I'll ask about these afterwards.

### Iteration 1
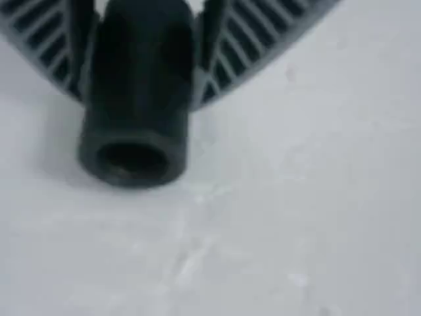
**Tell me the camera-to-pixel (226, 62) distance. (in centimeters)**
8.2


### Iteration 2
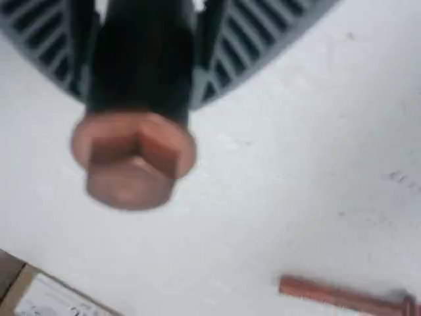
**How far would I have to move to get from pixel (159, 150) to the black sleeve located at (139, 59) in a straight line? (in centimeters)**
3.0

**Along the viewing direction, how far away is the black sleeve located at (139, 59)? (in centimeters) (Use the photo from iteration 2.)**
9.7

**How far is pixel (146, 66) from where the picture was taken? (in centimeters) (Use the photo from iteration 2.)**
9.6

